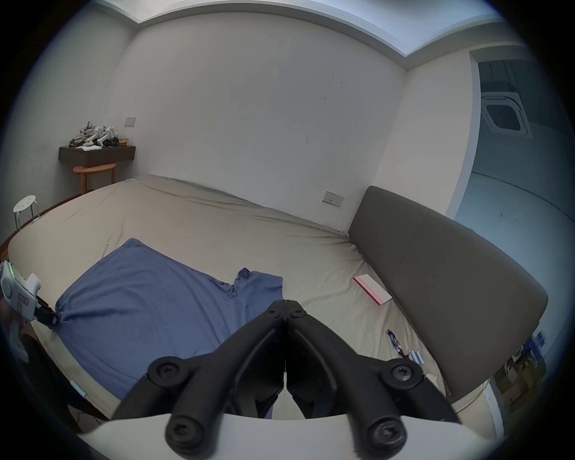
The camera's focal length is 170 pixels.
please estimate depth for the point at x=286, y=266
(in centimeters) The point at x=286, y=266 sits about 75.2 centimeters away.
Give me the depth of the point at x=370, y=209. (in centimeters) I'd estimate 123.3 centimeters.
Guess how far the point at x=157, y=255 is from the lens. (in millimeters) Roughly 508 millimeters from the viewpoint.
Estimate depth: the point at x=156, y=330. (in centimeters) Close to 28.6 centimeters.
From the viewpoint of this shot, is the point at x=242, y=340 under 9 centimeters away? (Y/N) Y
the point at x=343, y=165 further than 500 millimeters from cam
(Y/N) Y
